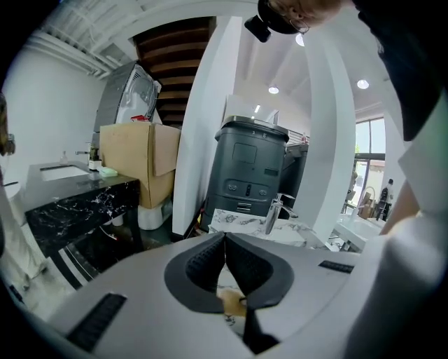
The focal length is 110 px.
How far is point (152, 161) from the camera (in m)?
0.457
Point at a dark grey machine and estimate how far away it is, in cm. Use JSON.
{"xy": [253, 169], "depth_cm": 71.3}
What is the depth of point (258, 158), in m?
0.701
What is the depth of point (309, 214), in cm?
50.5
